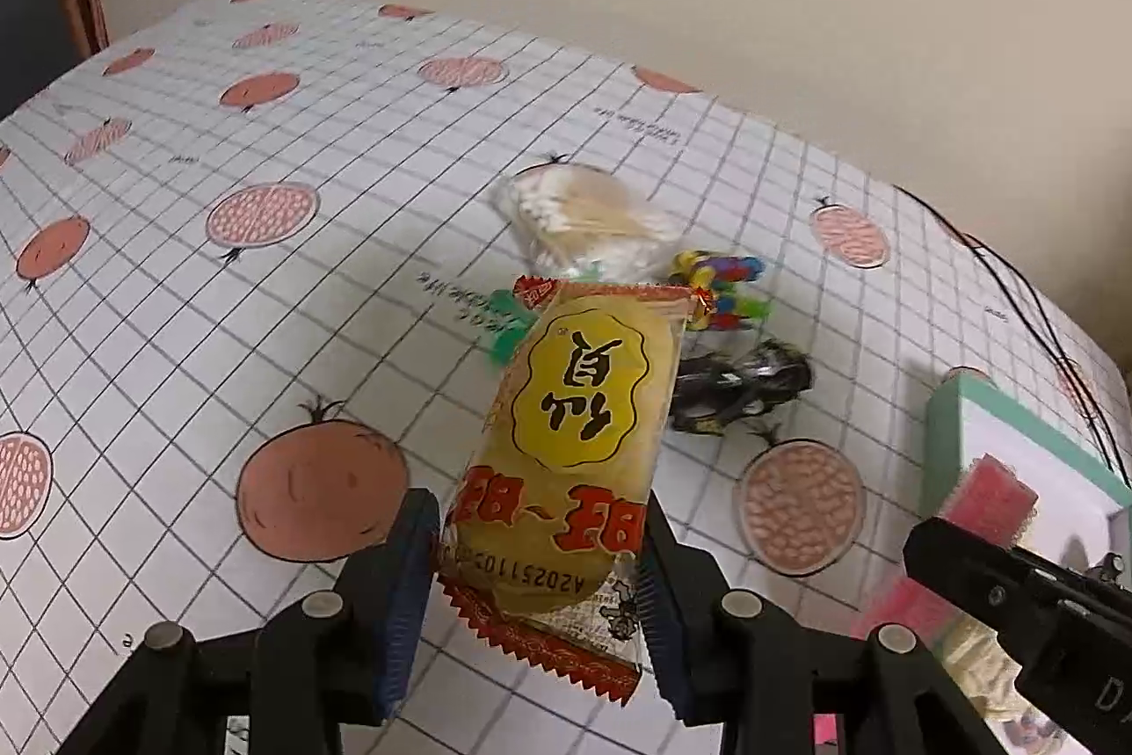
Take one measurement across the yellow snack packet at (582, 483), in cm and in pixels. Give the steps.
Real size ~ 3.8 cm
Opposite edges: (469, 466), (649, 493)
Size in the image = sqrt((649 - 469)**2 + (493 - 466)**2) = 182 px
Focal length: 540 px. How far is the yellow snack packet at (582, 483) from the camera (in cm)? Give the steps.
Distance from the camera = focal length * real size / size in the image = 540 * 3.8 / 182 = 11.3 cm
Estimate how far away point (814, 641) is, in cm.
7.1
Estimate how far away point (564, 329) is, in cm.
12.9
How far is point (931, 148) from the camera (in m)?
0.344
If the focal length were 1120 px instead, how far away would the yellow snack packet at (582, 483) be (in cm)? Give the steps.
Distance from the camera = focal length * real size / size in the image = 1120 * 3.8 / 182 = 23.4 cm
